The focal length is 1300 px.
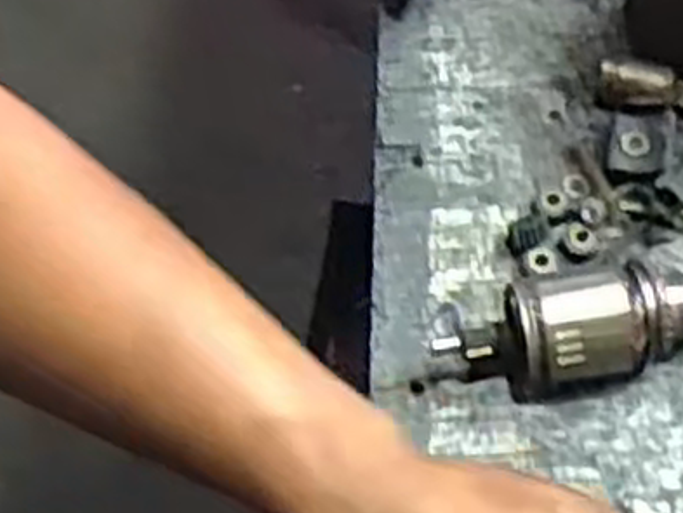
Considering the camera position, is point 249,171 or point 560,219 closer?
point 560,219

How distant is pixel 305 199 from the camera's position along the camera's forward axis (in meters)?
1.727

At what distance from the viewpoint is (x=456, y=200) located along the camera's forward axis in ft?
2.264

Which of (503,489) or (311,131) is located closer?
(503,489)

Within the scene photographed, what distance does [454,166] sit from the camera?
69.8 centimetres

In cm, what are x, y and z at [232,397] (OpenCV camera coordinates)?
(-4.1, 5.2, 48.0)

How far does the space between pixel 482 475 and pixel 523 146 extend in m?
0.234

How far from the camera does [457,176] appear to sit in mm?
695

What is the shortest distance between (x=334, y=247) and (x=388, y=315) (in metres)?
0.677

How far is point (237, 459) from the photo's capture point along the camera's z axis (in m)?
0.489

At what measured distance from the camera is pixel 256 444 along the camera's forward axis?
19.06 inches

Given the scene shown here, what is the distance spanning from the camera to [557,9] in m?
0.728

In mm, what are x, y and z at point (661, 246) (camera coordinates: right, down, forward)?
(164, -5, 667)

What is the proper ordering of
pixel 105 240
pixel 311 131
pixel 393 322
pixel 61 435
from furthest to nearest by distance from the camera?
pixel 311 131 > pixel 61 435 > pixel 393 322 > pixel 105 240

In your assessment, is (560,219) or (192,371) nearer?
(192,371)

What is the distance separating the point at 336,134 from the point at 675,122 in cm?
102.9

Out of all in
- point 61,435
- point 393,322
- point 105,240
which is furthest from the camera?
point 61,435

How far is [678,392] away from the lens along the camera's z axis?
0.646 metres

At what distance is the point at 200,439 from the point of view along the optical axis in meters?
0.488

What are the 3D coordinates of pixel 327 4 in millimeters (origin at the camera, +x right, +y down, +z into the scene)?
(-19, -336, 1741)

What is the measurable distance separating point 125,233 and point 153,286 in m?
0.022

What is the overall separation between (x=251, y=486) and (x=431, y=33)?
327 millimetres

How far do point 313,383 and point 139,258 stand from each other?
0.271 feet
